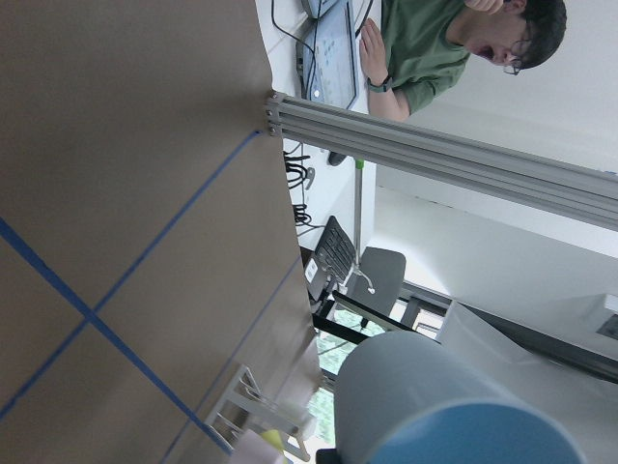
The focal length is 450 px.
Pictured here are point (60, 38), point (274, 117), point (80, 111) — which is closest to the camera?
point (60, 38)

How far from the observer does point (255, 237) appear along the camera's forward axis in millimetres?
787

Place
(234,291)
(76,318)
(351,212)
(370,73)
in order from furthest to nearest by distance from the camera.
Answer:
(351,212) > (370,73) > (234,291) > (76,318)

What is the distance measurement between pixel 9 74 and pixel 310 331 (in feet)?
3.441

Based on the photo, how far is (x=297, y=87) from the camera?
0.956 m

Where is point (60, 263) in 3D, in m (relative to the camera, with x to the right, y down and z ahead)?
(-0.243, 0.028, 0.438)

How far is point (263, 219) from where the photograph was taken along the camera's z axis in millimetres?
791

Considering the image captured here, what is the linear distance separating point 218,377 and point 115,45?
2.024 ft

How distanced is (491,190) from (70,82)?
1.610 feet

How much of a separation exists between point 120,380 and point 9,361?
178 mm

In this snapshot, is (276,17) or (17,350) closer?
(17,350)

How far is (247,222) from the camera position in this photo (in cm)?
74.6

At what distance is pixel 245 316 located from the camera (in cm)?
85.9

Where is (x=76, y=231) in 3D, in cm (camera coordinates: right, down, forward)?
(-23.0, -0.3, 44.4)

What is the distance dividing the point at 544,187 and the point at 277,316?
2.099 feet

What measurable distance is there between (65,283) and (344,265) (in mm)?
1285

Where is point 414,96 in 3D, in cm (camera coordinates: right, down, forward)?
(33.8, -44.4, 144.1)

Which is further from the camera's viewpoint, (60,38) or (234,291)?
(234,291)

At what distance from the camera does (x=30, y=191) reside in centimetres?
38.7

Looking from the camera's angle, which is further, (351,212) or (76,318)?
(351,212)

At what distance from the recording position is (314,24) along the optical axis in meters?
0.896

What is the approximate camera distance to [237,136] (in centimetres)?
63.5

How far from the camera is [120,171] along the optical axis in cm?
46.9
